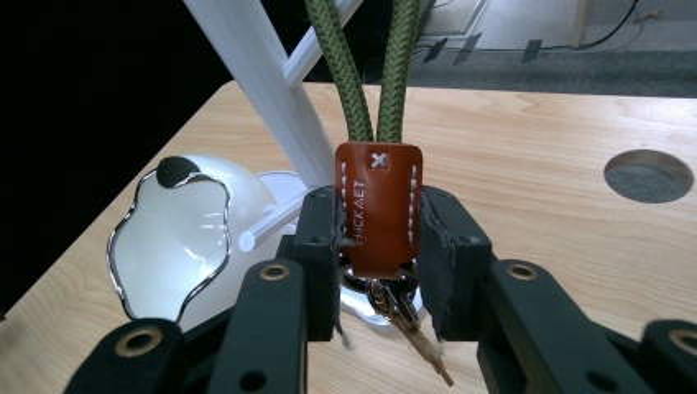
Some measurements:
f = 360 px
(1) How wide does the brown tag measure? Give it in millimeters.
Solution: In reality, the brown tag is 18 millimeters wide.
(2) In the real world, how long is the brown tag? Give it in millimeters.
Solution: Measured end to end, the brown tag is approximately 34 millimeters.
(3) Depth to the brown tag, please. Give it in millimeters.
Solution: The z-distance from the camera to the brown tag is 87 millimeters.
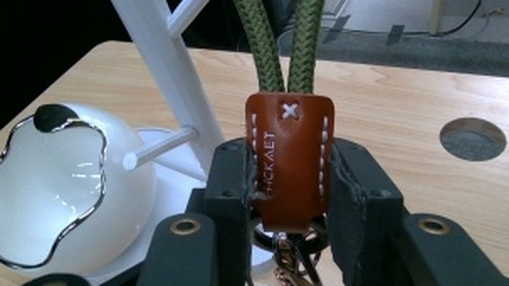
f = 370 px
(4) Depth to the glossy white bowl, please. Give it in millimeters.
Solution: The z-distance from the camera to the glossy white bowl is 323 millimeters.
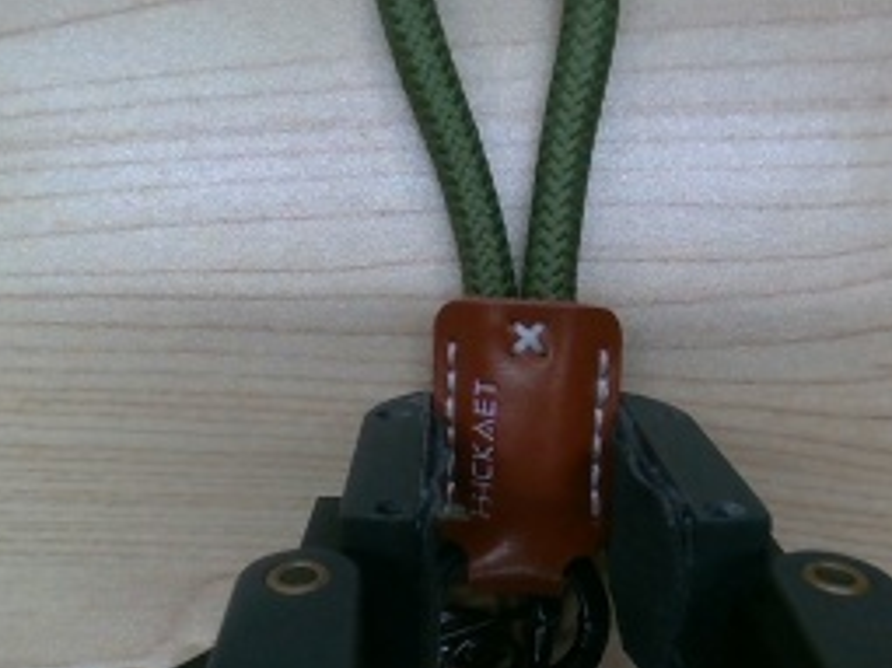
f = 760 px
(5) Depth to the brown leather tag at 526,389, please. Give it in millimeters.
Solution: The z-distance from the camera to the brown leather tag at 526,389 is 82 millimeters.
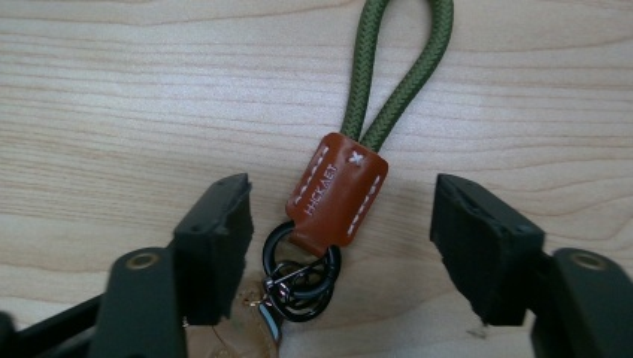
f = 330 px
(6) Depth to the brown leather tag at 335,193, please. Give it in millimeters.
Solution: The z-distance from the camera to the brown leather tag at 335,193 is 105 millimeters.
